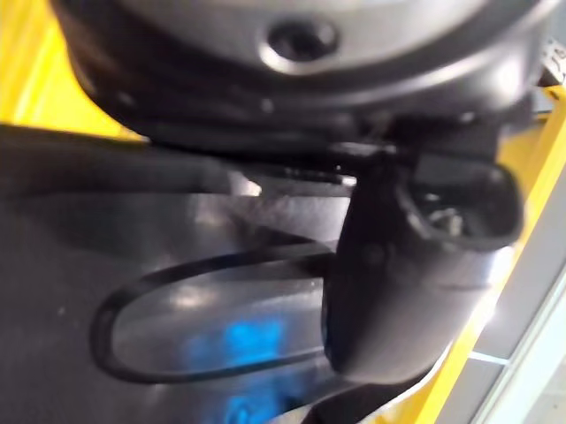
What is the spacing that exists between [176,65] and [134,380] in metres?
0.08

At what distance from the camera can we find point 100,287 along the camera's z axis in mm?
65

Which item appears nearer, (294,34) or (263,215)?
(294,34)

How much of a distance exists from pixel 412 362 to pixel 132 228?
8.0cm

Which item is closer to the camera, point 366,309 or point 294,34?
point 294,34

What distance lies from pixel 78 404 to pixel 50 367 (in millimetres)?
14

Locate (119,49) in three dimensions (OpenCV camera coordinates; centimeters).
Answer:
(-3.0, -3.0, 4.4)

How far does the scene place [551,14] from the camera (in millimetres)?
40

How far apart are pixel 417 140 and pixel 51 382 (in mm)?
104

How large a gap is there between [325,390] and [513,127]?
0.11 meters

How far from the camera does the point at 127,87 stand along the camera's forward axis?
1.94 inches

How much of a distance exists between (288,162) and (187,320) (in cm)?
5.5

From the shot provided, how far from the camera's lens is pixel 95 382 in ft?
0.23

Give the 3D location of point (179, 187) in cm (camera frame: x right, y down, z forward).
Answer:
(-2.8, -1.0, 6.4)

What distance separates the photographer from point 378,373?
74 mm

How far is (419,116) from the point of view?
2.02 inches

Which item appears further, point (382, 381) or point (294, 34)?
point (382, 381)

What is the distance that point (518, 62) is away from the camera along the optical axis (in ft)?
0.15

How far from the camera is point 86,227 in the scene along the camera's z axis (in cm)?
6.1

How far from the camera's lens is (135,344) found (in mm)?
75

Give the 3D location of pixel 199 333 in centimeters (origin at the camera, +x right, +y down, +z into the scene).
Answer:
(-3.0, 3.3, 8.2)
